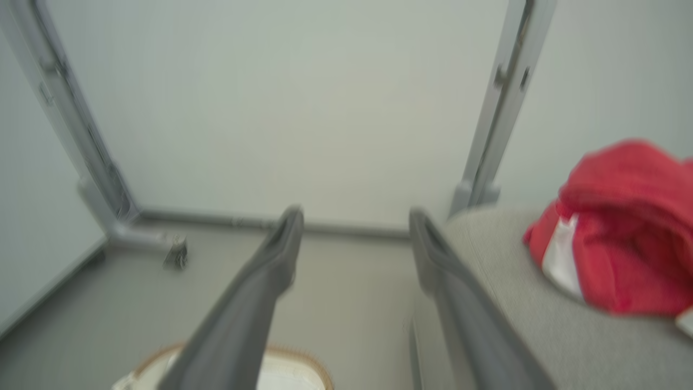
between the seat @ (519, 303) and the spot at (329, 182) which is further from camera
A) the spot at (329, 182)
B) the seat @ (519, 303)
A) the spot at (329, 182)

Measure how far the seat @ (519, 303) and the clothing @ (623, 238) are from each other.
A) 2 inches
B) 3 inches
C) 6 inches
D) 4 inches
D) 4 inches

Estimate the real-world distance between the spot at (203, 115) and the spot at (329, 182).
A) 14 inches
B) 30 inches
A) 14 inches

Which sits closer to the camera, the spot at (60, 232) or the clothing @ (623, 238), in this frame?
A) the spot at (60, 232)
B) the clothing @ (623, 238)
B) the clothing @ (623, 238)

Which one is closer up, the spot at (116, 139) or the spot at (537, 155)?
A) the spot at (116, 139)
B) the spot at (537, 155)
B) the spot at (537, 155)

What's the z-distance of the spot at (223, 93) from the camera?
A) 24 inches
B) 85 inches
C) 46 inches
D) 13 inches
A) 24 inches

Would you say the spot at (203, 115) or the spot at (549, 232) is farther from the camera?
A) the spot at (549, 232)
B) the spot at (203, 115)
B) the spot at (203, 115)

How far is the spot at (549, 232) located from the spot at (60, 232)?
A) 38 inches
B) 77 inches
A) 38 inches

